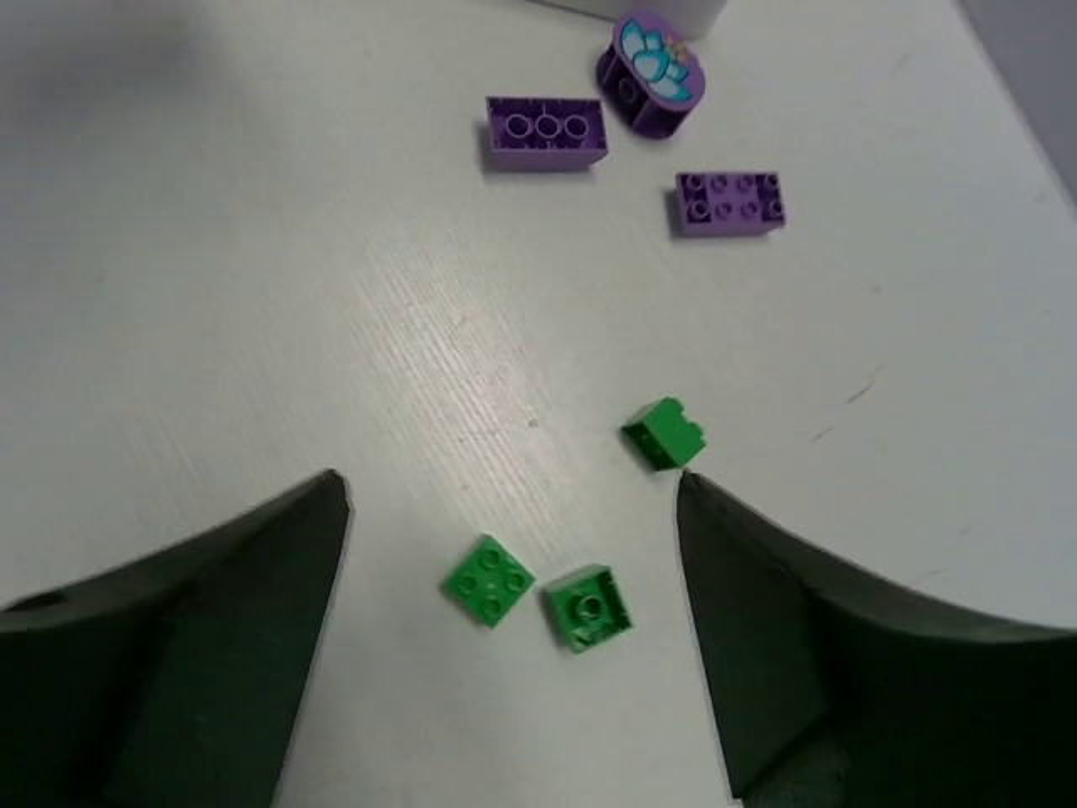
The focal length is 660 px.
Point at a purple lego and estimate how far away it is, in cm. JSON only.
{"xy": [648, 74], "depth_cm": 35.5}
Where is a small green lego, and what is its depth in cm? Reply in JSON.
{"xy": [663, 436], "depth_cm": 32.8}
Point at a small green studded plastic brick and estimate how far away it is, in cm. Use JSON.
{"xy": [488, 581], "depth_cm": 31.0}
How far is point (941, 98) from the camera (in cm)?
43.9
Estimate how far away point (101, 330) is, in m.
0.306
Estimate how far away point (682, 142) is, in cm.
39.0
